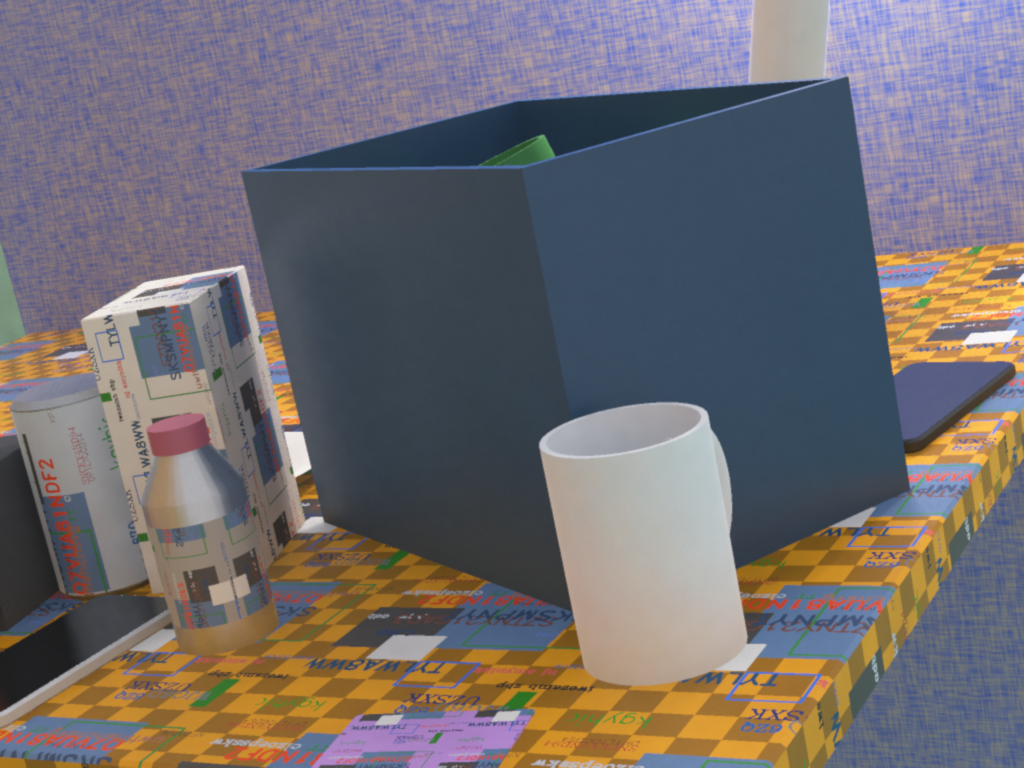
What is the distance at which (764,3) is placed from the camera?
121.6 centimetres

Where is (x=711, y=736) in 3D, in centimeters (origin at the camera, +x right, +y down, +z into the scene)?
(7.9, 14.0, 68.8)

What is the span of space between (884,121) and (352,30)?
1.735ft

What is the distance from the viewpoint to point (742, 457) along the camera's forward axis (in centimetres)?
85.1

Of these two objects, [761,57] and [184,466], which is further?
[761,57]

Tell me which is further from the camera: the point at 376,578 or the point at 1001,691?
the point at 1001,691

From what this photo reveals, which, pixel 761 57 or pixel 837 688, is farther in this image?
pixel 761 57

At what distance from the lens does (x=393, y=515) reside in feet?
3.219

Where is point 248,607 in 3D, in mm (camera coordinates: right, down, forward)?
(-135, 114, 886)

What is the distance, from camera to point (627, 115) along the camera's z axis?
1015 millimetres

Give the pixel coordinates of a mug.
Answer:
(646, 542)

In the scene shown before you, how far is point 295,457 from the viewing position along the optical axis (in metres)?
1.190

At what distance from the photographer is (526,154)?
964mm

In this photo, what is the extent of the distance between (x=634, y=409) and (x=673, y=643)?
0.111 metres

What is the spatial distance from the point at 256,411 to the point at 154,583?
115mm

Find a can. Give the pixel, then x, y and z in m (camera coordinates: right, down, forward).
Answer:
[78,488], at (-0.247, 0.059, 0.987)

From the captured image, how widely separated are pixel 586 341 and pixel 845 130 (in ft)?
0.610

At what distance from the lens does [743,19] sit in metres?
1.489

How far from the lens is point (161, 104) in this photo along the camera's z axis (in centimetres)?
181.1
